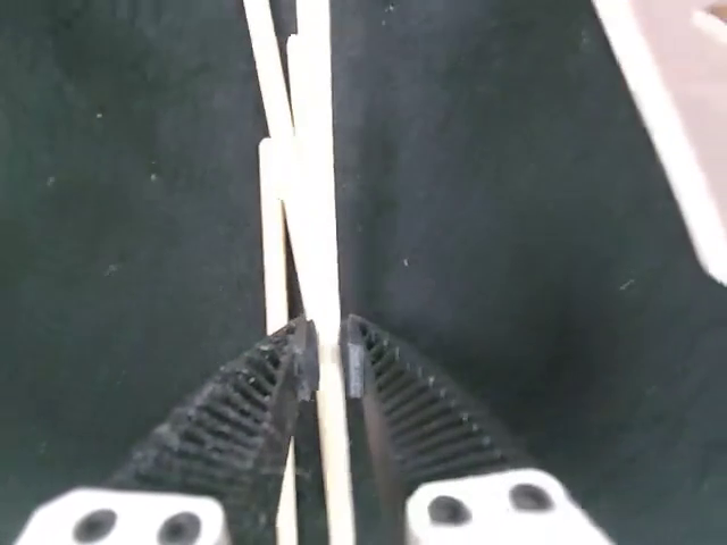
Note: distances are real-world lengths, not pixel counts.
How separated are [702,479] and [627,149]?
0.115 meters

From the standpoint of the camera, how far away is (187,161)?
0.450 feet

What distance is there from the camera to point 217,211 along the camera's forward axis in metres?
0.141

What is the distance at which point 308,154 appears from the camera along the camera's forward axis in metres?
0.133

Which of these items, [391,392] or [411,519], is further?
[391,392]

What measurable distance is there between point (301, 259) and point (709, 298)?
0.124 meters

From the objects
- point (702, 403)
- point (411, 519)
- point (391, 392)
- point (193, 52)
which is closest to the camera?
point (411, 519)

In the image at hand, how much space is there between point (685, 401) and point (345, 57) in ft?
0.486

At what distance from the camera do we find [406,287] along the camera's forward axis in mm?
149

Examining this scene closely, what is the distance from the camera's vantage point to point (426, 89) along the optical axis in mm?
138

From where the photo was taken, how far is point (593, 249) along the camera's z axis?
5.95 inches

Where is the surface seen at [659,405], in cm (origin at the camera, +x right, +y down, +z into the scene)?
(9.6, 4.5, 16.4)

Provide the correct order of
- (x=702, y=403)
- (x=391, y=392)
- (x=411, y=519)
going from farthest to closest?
(x=702, y=403) → (x=391, y=392) → (x=411, y=519)

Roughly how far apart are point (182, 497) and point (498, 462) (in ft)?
0.165

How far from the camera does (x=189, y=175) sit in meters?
0.138

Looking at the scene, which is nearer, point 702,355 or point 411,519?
point 411,519

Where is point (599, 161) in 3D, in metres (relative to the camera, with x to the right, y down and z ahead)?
(0.068, -0.029, 0.146)

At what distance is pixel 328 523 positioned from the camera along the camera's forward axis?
0.164m

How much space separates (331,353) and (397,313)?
0.078 feet

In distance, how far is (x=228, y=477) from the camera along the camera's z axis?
0.273ft

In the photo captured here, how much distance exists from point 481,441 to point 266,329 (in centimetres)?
7.7

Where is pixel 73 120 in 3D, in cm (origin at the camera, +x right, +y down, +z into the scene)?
(-7.3, -3.7, 13.3)
